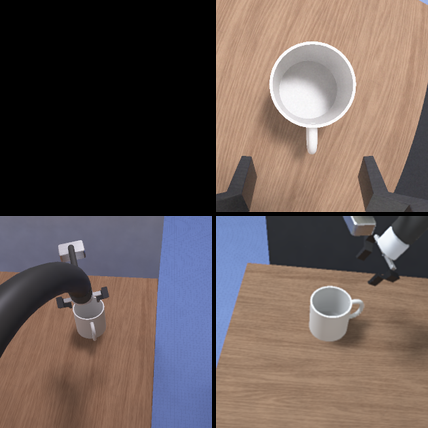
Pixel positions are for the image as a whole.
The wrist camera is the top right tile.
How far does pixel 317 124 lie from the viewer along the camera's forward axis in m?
0.202

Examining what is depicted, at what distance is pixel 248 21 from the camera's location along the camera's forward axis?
275 mm

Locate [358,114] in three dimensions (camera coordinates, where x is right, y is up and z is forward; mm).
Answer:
(55, -13, 298)

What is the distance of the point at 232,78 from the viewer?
273mm

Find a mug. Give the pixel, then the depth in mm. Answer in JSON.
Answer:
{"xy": [312, 87], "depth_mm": 285}

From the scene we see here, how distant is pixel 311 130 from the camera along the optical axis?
21.3 centimetres

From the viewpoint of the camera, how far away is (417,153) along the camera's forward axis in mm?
753

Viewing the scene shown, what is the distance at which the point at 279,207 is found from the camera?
0.935 feet

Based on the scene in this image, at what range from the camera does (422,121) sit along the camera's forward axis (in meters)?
0.791

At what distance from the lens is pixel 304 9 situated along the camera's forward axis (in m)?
0.286
